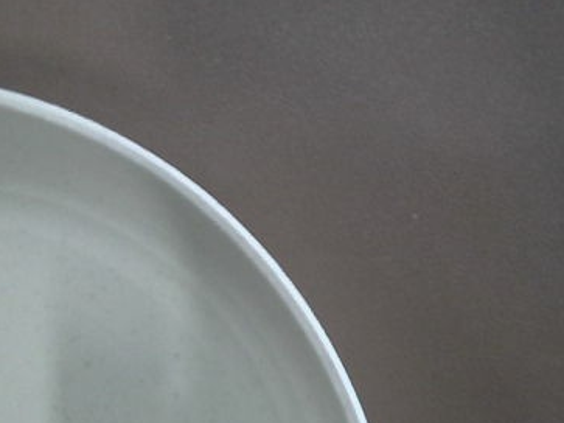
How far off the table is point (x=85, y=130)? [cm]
1.7

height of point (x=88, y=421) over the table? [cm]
0.0

